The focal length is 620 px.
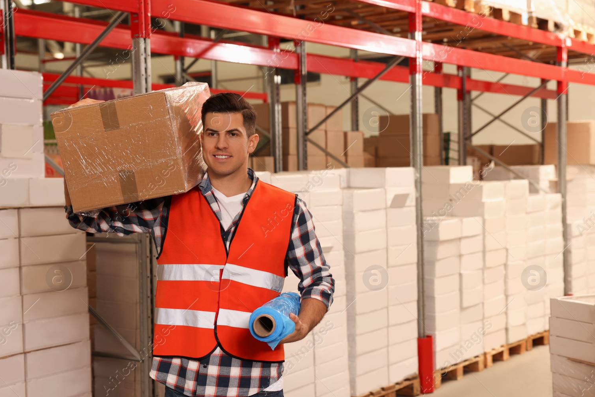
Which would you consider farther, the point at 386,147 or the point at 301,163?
the point at 386,147

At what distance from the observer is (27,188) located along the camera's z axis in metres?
3.79

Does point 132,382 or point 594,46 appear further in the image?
point 594,46

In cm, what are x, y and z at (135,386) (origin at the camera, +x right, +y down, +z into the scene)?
(-120, 139, 458)

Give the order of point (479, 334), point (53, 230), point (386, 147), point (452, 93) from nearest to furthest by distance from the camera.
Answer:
point (53, 230) < point (479, 334) < point (386, 147) < point (452, 93)

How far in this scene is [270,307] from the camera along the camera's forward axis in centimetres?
216

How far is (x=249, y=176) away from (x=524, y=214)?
223 inches

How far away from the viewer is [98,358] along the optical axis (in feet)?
15.8

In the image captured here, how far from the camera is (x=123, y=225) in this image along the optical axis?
8.67 ft

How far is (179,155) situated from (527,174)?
706 cm

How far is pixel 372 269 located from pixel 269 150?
131 inches

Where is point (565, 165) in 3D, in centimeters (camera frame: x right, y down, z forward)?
(383, -47, 883)

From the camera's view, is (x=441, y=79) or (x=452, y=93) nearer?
(x=441, y=79)

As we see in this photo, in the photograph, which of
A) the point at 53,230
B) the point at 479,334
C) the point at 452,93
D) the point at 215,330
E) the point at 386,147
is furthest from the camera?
the point at 452,93

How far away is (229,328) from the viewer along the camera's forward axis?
2.39m

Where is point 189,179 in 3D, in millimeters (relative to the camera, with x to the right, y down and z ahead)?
(-448, -78, 2580)

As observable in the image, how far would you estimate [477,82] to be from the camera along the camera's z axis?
990 cm

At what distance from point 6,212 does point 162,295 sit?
1.74 meters

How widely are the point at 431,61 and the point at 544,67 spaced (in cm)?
175

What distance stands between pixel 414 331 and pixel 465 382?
0.97m

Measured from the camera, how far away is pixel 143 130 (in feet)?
8.66

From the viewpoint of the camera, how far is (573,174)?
359 inches

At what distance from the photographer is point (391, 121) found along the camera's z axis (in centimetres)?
841
